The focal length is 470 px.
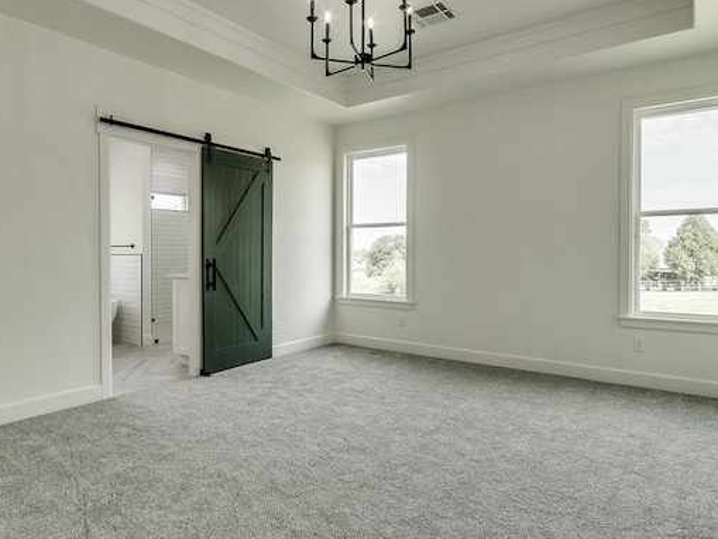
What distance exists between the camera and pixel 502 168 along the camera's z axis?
484cm

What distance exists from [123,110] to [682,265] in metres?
4.92

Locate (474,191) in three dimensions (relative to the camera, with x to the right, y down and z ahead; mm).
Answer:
(1253, -849, 5042)

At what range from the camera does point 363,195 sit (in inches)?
239

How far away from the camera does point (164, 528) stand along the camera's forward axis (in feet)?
6.75

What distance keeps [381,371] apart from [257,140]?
281cm

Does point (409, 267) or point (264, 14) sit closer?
point (264, 14)

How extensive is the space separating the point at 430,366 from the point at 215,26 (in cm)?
375

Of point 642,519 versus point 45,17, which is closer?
point 642,519

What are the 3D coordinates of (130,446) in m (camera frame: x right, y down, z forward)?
(-1.38, 1.07, 2.94)

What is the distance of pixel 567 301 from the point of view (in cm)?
449

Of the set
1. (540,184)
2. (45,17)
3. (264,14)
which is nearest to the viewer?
(45,17)

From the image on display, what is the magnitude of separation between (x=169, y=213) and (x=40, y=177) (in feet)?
10.1

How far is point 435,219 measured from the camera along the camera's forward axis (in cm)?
533

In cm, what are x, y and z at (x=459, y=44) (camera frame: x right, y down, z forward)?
(95, -214, 439)

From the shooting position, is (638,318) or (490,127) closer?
(638,318)

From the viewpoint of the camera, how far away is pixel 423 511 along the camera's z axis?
2165mm

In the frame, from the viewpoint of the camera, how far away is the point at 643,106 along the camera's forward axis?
4.05m

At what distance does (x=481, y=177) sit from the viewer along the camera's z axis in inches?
196

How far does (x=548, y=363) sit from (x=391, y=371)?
1540 millimetres

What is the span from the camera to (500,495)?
2296 mm

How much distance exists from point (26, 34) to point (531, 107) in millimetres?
4271

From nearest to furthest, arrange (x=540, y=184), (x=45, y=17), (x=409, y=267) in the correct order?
(x=45, y=17) → (x=540, y=184) → (x=409, y=267)
